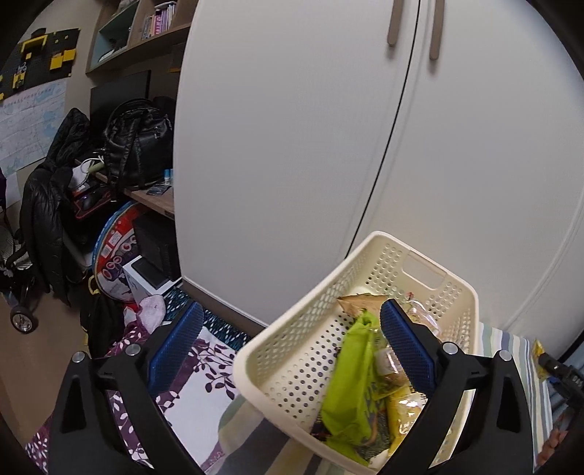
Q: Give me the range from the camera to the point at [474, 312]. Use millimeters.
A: ~211 mm
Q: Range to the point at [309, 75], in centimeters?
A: ~28 cm
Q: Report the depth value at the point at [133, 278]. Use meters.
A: ~0.68 m
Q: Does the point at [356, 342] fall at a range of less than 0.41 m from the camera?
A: yep
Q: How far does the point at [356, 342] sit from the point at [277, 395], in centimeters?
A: ~11 cm
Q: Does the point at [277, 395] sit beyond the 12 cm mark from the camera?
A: yep
